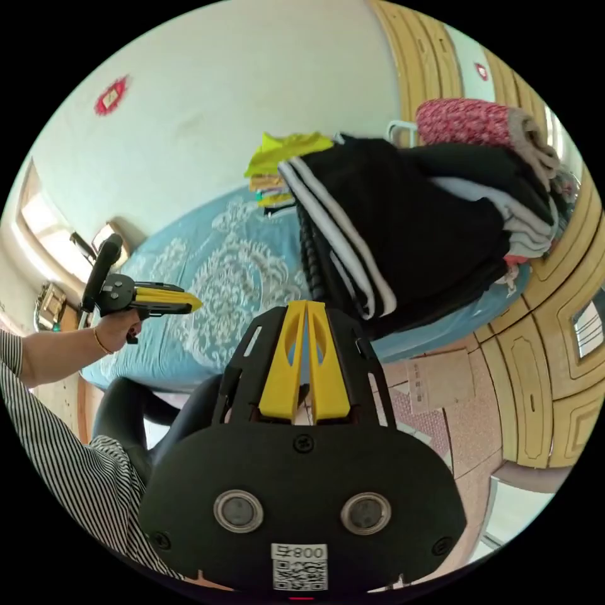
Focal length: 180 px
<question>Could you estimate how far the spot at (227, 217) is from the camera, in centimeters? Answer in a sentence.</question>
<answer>Relative to the camera, the spot at (227, 217) sits at a depth of 82.9 cm.</answer>
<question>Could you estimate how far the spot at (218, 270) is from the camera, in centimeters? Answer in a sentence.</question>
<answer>Relative to the camera, the spot at (218, 270) sits at a depth of 61.4 cm.</answer>
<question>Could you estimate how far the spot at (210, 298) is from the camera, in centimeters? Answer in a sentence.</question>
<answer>Relative to the camera, the spot at (210, 298) sits at a depth of 54.8 cm.</answer>
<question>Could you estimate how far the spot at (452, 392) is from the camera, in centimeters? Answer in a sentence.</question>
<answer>Relative to the camera, the spot at (452, 392) sits at a depth of 72.4 cm.</answer>
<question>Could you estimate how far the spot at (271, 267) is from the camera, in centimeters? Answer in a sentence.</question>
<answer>Relative to the camera, the spot at (271, 267) sits at a depth of 54.8 cm.</answer>
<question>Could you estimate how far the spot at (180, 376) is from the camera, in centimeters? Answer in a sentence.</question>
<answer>Relative to the camera, the spot at (180, 376) sits at a depth of 46.5 cm.</answer>
